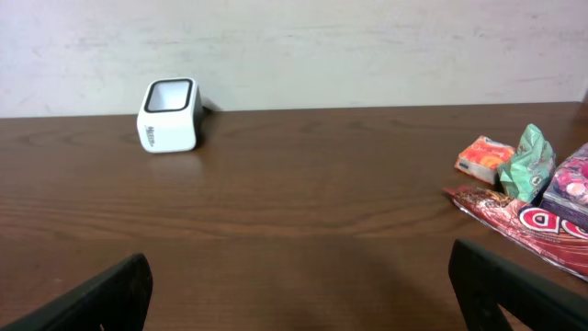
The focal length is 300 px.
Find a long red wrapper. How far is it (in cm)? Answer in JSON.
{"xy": [548, 234], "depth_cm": 28.6}
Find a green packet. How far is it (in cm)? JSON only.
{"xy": [525, 173], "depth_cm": 33.0}
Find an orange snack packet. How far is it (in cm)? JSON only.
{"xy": [487, 153], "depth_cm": 39.1}
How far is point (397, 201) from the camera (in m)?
0.36
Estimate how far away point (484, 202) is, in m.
0.33
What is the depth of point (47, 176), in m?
0.45
